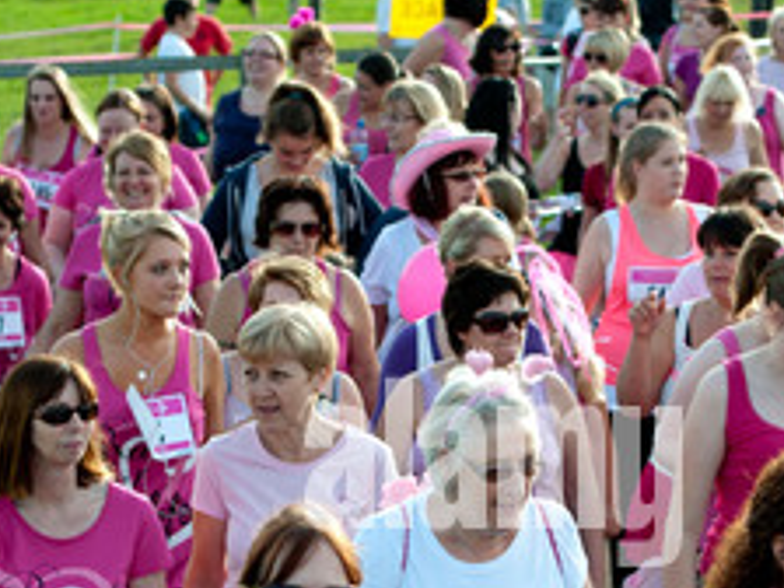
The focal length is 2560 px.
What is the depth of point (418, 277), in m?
7.715
